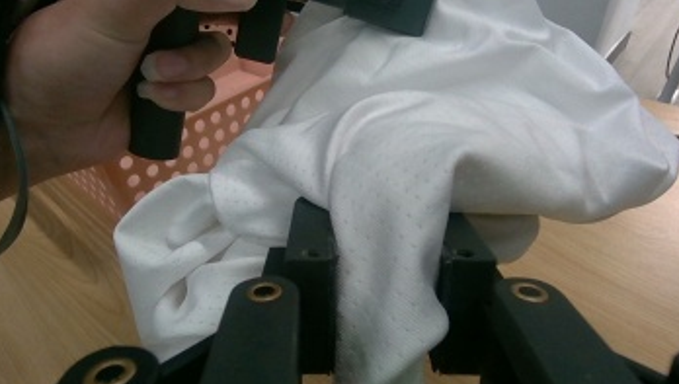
What's the additional depth of the point at (41, 166) compared with the point at (510, 361) (m)? Answer: That's about 0.133 m.
Of the pink basket seen at (215, 133) and the point at (36, 367), which lies nearer to the camera? Answer: The point at (36, 367) is closer to the camera.
How much farther from the camera is the point at (80, 349) than the point at (108, 71) (m)? Answer: The point at (80, 349) sits 0.068 m further back.
Measure how far the point at (41, 166) and the pink basket seen at (215, 133) are from each other. I need it in m. Answer: Just about 0.140 m.
Tell me the distance between the point at (510, 361) and the point at (80, 349). I need it in m. Answer: Close to 0.267 m.
quick check: the point at (227, 0) or the point at (551, 236) closer to cam? Answer: Looks like the point at (227, 0).
